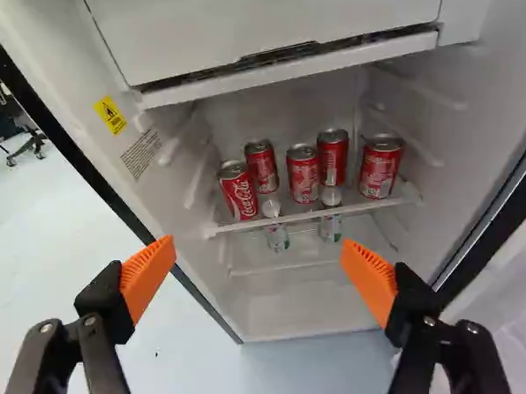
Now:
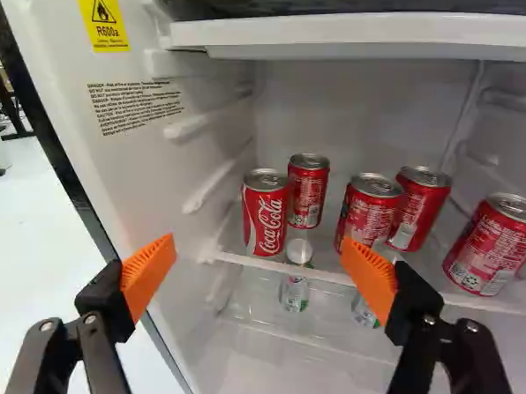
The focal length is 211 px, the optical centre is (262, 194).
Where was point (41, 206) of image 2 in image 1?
[26, 251]
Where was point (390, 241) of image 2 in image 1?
[325, 182]
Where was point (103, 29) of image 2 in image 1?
[114, 121]
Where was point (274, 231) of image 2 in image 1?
[249, 201]
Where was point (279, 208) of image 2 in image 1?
[247, 185]
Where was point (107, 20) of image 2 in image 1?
[113, 115]
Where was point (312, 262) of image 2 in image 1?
[282, 212]
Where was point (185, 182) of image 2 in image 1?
[180, 189]
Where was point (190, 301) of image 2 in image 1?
[208, 264]
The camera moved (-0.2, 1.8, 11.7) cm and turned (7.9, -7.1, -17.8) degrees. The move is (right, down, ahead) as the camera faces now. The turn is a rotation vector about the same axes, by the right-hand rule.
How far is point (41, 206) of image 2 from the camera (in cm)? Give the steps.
In image 1: (26, 251)
Lens distortion: too large to triangulate
Depth by eye ≈ 101.2 cm
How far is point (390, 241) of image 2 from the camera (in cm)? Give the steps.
In image 1: (325, 182)
Lens distortion: small
With the camera's turn undone = (325, 182) rotated by (-7.9, 7.1, 17.8) degrees = (351, 236)
Disparity in x = 351 - 390 = -39 px
Pixels from centre = 351 - 262 = 89 px
Depth = (focal length × move right - pixels from centre × move ahead) / disparity = (211 × (-0.2) - 89 × 11.7) / (-39) = (-42.2 - 1041.3) / (-39) = -1083.5 / (-39) = 27.8 cm
